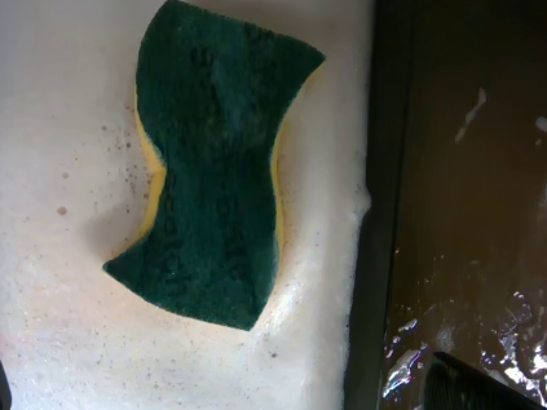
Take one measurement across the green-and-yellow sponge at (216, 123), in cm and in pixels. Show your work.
Real size ≈ 11.3 cm
Opposite edges: (174, 312), (239, 21)
Size in pixels = √((239 − 174)² + (312 − 21)²) = 298 px
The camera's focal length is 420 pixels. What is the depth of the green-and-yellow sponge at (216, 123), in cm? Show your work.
Depth = focal length × real size / size in pixels = 420 × 11.3 / 298 = 15.9 cm
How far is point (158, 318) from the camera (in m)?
0.189
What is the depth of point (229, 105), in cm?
16.2
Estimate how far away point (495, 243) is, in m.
0.207
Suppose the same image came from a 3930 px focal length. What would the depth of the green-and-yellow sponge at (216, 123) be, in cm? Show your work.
Depth = focal length × real size / size in pixels = 3930 × 11.3 / 298 = 149.0 cm
